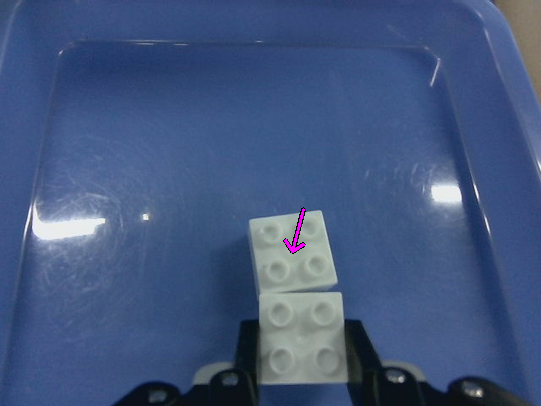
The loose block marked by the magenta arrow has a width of 0.032 m.
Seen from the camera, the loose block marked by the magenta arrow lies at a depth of 0.161 m.
